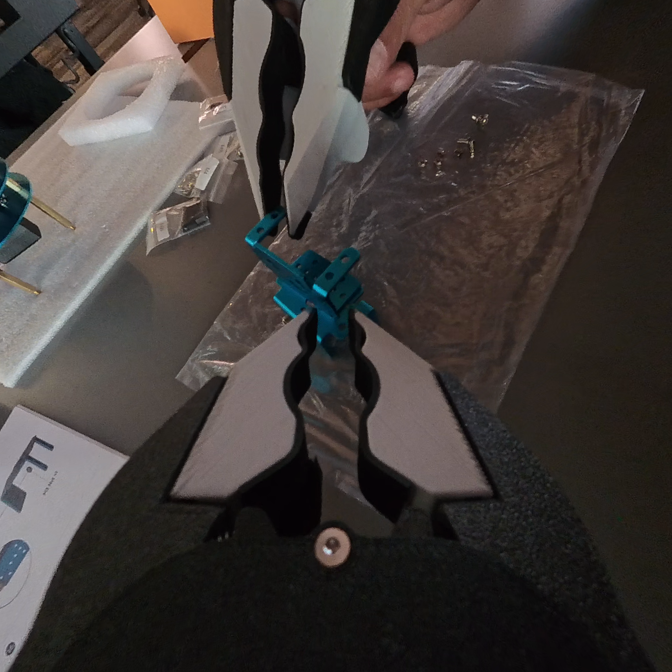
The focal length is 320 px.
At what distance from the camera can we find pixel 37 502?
193 millimetres

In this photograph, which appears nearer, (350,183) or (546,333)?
(546,333)

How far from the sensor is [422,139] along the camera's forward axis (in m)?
0.23

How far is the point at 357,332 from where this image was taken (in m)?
0.12

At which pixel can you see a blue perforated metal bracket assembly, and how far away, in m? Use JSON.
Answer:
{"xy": [319, 280], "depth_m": 0.132}

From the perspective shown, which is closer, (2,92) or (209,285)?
(209,285)

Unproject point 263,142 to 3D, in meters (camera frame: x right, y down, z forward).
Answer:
(-0.035, -0.093, 0.154)

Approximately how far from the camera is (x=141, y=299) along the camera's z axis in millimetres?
244

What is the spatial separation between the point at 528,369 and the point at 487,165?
0.14m

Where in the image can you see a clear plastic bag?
(471, 218)

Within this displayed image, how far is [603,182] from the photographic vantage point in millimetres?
182

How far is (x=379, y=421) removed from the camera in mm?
79

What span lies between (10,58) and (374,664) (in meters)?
1.34

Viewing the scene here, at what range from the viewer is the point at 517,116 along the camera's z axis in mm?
219

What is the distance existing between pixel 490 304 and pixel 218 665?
0.17 m

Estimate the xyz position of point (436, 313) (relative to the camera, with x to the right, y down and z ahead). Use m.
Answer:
(0.056, -0.013, 0.176)

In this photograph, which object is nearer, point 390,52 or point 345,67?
point 345,67

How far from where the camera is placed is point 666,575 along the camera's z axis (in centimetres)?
11.2

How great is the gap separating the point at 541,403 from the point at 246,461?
0.14 meters
